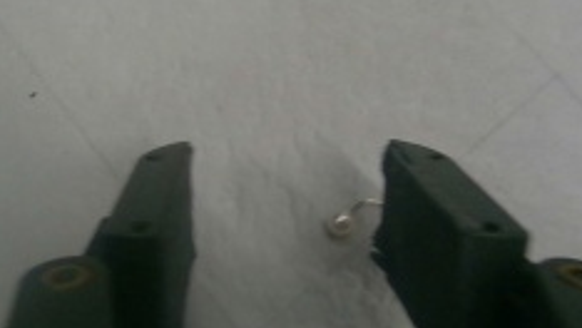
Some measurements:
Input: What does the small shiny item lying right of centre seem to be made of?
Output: Probably metal
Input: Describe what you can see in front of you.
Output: My two dark gripper jaws are open over a pale grey surface with a few faint straight lines on it. Near the right jaw lies a small, shiny, rounded item with a thin curved wire attached. There is also a tiny dark speck on the surface at the left.
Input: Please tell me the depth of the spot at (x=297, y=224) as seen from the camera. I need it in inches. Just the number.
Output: 4.6
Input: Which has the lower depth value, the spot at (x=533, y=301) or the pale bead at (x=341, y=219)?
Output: spot at (x=533, y=301)
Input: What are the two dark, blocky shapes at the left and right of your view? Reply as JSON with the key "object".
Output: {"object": "gripper jaws"}
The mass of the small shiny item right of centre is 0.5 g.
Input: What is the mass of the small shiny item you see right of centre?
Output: Its mass is 0.5 g.
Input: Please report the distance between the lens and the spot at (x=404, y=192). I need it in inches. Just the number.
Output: 3.4
